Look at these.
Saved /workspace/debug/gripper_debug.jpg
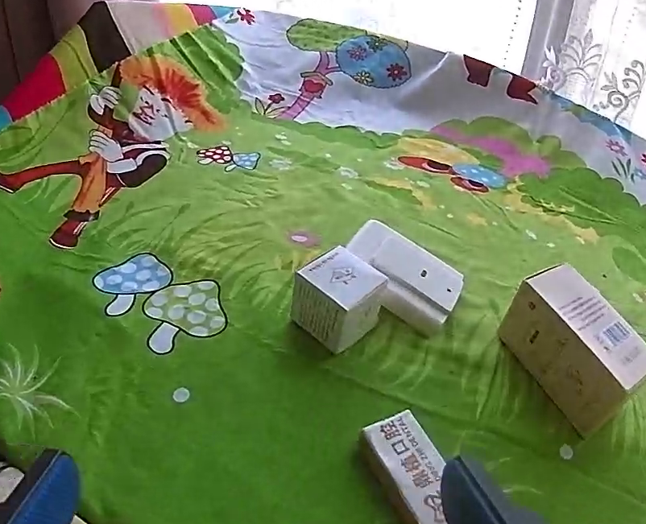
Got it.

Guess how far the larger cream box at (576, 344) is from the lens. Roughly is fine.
26cm
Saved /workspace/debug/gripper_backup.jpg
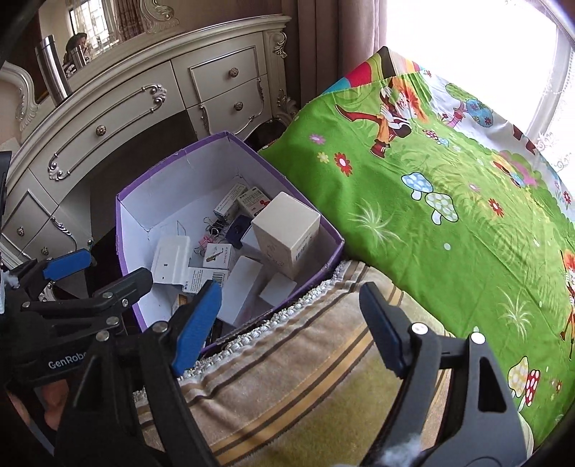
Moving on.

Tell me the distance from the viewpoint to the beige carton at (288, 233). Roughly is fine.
21cm
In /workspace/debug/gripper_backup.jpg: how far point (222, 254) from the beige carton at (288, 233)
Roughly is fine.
14cm
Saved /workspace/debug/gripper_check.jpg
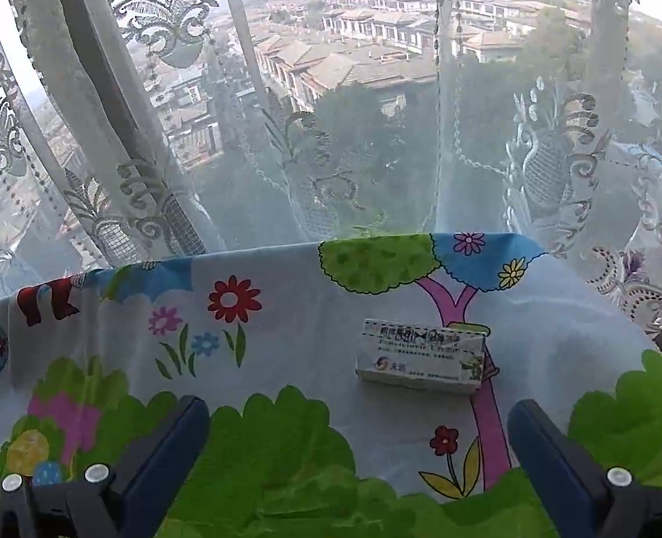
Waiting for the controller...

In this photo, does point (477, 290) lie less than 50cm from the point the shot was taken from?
yep
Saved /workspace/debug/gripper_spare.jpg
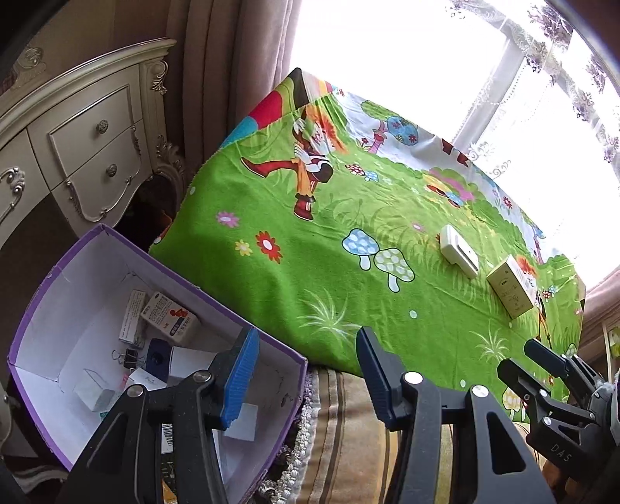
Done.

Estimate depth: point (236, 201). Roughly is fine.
23cm
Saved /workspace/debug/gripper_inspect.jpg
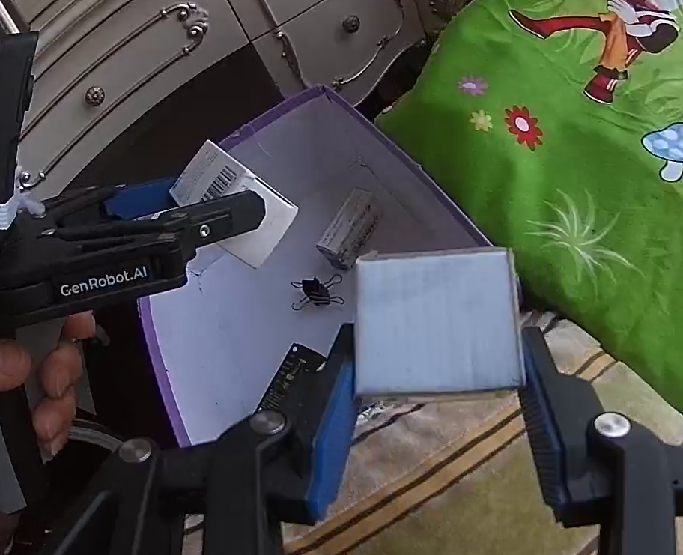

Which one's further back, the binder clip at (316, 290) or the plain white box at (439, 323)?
the binder clip
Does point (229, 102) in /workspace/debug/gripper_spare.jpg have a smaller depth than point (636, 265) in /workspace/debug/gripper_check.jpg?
nope
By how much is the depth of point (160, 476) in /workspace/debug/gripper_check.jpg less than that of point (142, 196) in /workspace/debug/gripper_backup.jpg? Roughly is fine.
26cm
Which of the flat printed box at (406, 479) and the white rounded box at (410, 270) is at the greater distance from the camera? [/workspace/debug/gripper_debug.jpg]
the white rounded box
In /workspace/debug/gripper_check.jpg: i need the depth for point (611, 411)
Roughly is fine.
11cm
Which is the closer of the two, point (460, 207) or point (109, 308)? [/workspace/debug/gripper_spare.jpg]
point (109, 308)
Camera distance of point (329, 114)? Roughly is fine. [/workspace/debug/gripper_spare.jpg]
41cm
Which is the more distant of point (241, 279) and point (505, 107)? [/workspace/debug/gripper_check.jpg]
point (241, 279)
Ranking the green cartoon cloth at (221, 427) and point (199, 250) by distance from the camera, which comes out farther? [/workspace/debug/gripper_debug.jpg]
point (199, 250)
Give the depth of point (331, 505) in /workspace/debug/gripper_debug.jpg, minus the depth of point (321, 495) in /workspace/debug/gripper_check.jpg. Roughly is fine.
4cm
